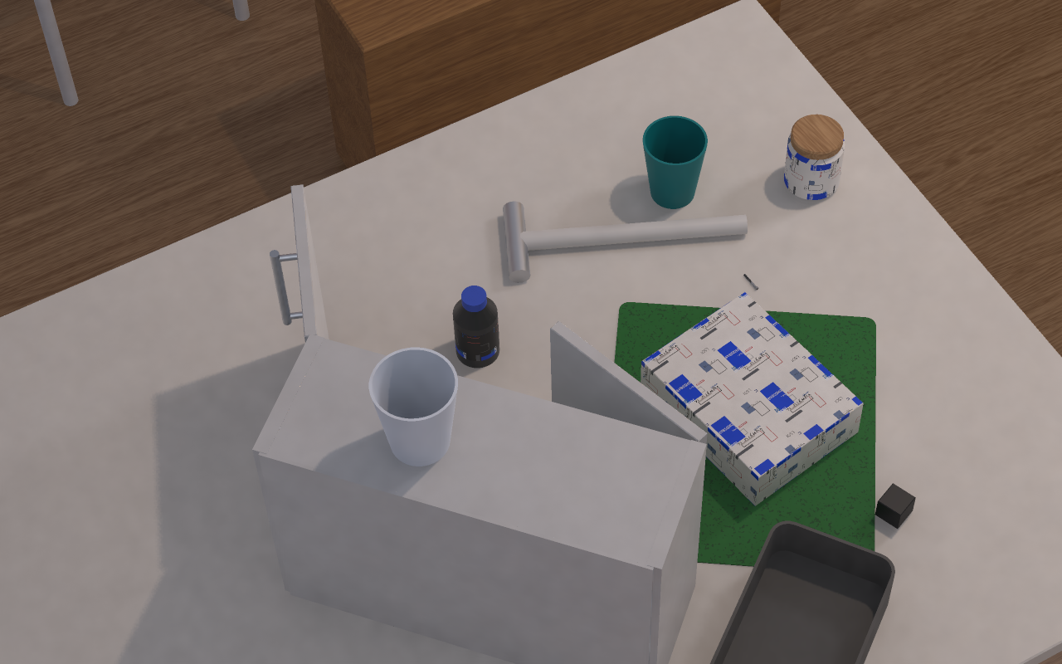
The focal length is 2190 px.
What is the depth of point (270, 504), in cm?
232.8
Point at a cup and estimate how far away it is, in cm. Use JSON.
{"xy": [674, 159], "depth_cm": 281.4}
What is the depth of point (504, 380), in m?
2.656
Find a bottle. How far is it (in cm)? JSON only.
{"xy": [476, 328], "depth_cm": 260.3}
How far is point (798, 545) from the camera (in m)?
2.486
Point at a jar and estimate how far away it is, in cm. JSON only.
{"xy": [814, 157], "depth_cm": 273.7}
